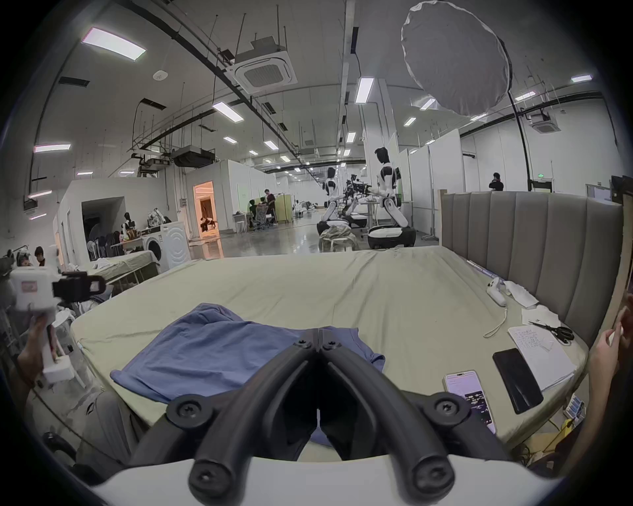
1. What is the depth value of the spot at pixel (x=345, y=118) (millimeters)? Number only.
6272
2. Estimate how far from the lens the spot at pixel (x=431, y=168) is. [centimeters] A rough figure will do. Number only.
278
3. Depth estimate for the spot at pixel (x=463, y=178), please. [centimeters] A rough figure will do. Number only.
192
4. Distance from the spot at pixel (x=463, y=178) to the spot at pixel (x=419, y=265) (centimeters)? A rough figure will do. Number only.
217
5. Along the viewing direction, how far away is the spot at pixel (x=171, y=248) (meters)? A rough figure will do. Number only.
2.37
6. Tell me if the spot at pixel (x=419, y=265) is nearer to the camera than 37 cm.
no
